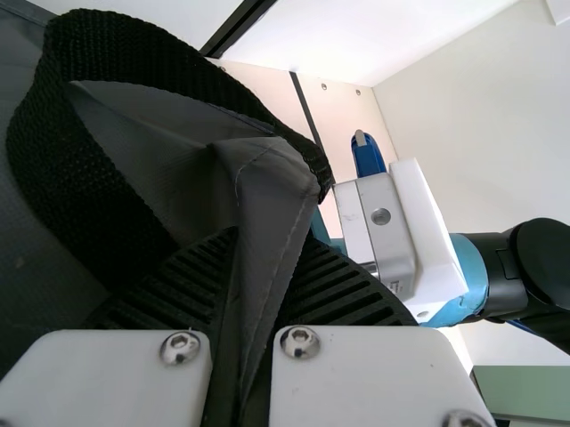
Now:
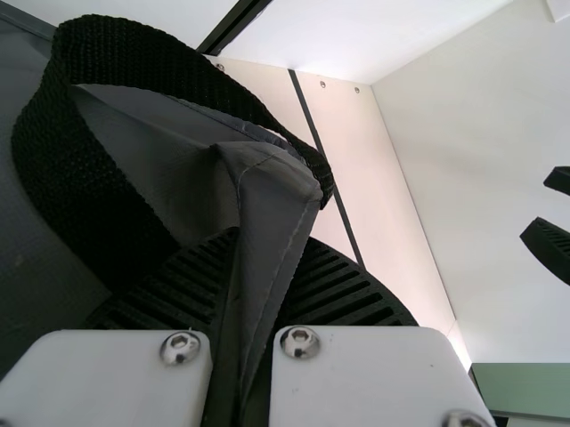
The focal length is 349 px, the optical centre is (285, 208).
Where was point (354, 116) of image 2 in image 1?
[355, 118]
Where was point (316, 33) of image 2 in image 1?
[318, 35]
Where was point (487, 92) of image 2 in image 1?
[488, 94]
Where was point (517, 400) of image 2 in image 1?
[517, 403]
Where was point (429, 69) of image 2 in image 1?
[430, 72]
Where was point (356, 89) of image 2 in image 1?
[357, 91]
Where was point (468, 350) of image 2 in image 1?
[469, 352]
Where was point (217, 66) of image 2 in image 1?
[219, 68]
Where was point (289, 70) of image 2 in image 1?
[291, 73]
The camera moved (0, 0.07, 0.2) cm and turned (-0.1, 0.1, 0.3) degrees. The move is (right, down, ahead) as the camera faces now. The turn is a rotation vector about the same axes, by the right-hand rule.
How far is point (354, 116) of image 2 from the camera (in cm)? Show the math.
Same point in image 1: (355, 118)
Lens distortion: small
With the camera's turn undone = (355, 118) rotated by (0.1, -0.1, -0.3) degrees = (354, 117)
Shift in y = 117 - 116 = 1 px, too small to triangulate
Depth by eye ~ 73.8 cm
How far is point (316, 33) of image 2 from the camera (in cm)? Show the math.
Same point in image 1: (318, 35)
Lens distortion: small
With the camera's turn undone = (318, 35) rotated by (0.1, -0.1, -0.3) degrees = (317, 34)
Shift in x = 317 - 316 = 1 px, too small to triangulate
Depth by eye ~ 52.3 cm
